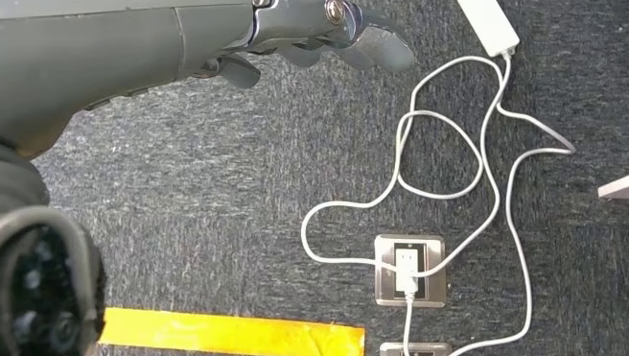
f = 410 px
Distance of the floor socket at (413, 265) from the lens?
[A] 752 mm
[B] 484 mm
A
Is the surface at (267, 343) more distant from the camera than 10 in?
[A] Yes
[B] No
A
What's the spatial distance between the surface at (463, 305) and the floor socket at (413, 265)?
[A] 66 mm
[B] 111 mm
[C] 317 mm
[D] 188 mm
B
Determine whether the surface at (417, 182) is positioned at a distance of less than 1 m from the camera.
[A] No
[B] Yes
B
